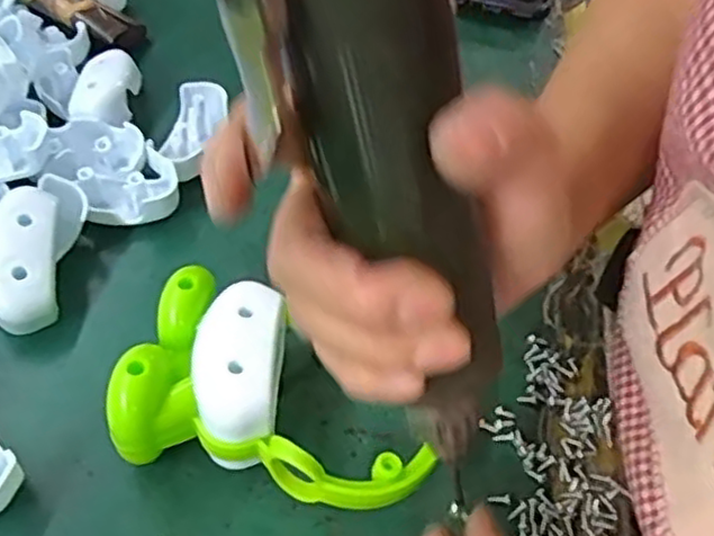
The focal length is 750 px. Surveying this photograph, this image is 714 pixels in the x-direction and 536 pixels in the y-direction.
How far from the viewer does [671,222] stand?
9.81 inches

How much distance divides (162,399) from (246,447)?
1.44 inches

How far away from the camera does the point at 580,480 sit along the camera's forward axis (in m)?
0.309

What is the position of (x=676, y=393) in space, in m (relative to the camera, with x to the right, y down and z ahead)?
(0.096, 0.038, 0.233)

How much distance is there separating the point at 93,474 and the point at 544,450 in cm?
18.6

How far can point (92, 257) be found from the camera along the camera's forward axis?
1.199 ft

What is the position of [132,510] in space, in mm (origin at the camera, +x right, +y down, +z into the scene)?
(-88, 95, 289)

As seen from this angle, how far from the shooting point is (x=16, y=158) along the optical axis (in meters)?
0.364

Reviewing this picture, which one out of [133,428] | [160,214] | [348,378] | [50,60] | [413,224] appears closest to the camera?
[413,224]

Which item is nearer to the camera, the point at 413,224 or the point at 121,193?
the point at 413,224

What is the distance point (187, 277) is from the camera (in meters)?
0.303

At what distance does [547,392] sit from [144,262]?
201 millimetres

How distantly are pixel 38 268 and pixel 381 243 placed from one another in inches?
7.82

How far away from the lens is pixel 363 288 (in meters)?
0.187

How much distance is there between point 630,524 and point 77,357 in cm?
24.3

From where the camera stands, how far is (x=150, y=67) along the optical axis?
18.33 inches

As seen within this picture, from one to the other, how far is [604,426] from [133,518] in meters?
0.197

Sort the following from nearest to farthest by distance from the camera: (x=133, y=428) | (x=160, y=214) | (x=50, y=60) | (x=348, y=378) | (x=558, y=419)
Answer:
(x=348, y=378) < (x=133, y=428) < (x=558, y=419) < (x=160, y=214) < (x=50, y=60)

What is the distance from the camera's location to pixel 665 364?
0.775ft

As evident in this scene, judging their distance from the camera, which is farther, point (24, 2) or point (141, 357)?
point (24, 2)

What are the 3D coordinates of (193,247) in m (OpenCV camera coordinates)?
(-0.083, -0.011, 0.380)

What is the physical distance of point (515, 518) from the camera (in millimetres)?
298

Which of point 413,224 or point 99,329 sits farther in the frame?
point 99,329
